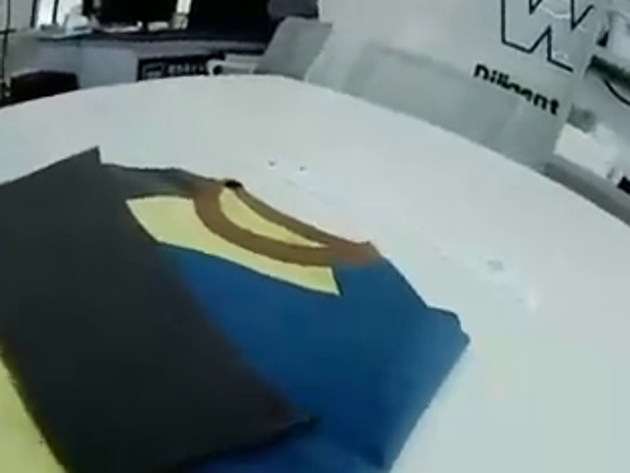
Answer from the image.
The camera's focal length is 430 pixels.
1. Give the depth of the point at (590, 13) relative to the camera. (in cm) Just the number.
181
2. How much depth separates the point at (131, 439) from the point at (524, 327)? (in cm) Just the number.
13
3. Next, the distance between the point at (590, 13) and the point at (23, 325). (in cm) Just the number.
273
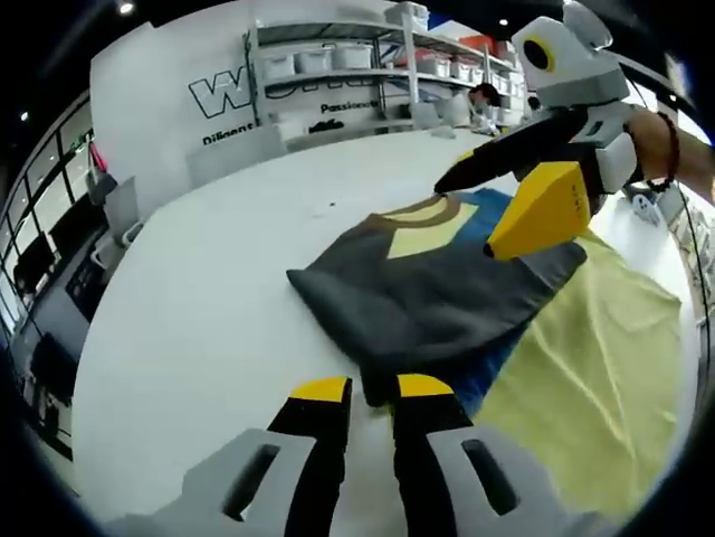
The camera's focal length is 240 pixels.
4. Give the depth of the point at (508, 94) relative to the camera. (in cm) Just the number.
261
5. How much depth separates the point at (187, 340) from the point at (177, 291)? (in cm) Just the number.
6
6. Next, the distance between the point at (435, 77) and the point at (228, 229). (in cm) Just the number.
283
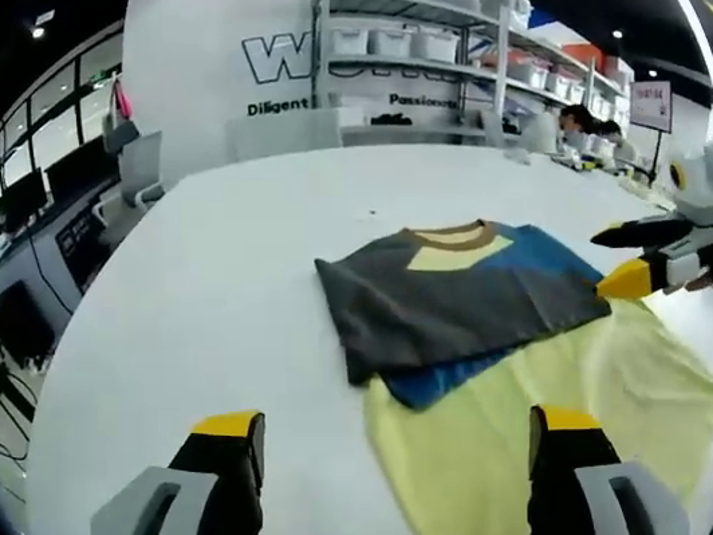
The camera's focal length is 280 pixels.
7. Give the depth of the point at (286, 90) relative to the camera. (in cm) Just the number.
209
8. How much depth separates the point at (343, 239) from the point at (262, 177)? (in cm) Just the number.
29
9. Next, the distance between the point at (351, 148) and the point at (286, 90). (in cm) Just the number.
175
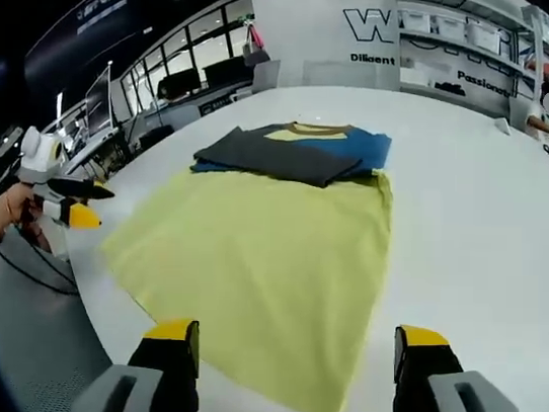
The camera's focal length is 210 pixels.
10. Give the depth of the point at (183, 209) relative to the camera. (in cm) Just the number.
27
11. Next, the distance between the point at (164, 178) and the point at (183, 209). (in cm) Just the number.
15
